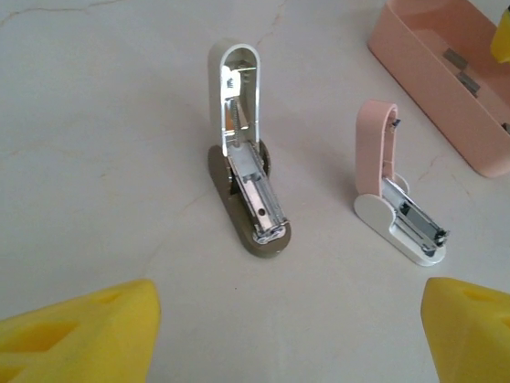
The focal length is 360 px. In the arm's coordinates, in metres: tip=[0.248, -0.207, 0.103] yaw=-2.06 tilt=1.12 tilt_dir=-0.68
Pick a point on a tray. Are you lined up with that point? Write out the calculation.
Tray: pixel (440, 100)
Going straight down, the gripper lands at: (221, 350)
Offset right in the picture ≈ 0.155 m
Offset up in the picture ≈ 0.184 m
Picture right, in the arm's axes = (cos(yaw), sin(yaw)) = (cos(-2.06), sin(-2.06)) = (-0.470, -0.883)
Picture up, in the arm's axes = (-sin(yaw), cos(yaw)) = (0.883, -0.470)
Move = offset right × picture right + offset up × picture up = 0.155 × (-0.470, -0.883) + 0.184 × (0.883, -0.470) = (0.090, -0.223) m
Target = tip + move = (0.248, -0.207) + (0.090, -0.223) = (0.338, -0.430) m
Distance to move = √(0.090² + (-0.223)²) = 0.240 m
Lined up (within 0.02 m)? 0.240 ≥ 0.02, so no
